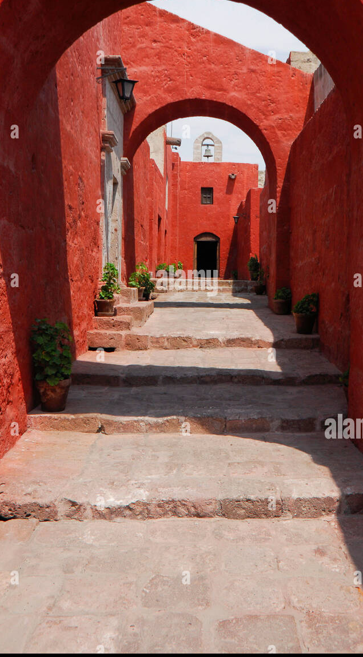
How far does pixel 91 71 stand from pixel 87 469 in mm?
5455

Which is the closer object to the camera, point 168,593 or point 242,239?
point 168,593

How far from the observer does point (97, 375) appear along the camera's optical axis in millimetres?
5172

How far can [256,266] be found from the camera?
15.9 m

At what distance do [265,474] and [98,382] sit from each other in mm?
2350

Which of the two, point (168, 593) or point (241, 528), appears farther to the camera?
point (241, 528)

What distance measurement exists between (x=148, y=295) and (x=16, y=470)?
7.32 meters

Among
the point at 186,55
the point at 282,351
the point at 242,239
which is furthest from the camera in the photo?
the point at 242,239

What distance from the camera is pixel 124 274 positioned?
33.7 feet

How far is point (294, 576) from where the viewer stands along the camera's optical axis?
2431mm

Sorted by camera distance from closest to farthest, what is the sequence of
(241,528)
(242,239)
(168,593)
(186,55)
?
(168,593) → (241,528) → (186,55) → (242,239)

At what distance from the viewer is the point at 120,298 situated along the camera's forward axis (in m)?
7.89

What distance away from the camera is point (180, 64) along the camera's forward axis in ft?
31.6

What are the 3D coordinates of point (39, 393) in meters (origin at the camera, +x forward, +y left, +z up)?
(4.37, 1.18, -0.53)

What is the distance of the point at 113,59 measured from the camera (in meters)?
7.32

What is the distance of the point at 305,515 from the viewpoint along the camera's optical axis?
3010 mm

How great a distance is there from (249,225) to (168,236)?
16.0 feet

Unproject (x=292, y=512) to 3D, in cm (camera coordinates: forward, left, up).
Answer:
(301, -63, -104)

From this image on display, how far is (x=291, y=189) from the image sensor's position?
8931 mm

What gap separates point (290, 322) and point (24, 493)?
555 cm

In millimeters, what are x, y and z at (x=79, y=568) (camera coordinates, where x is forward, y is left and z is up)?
(2493, 473, -1113)

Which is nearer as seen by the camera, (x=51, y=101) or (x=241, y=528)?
(x=241, y=528)

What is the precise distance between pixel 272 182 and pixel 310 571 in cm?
819
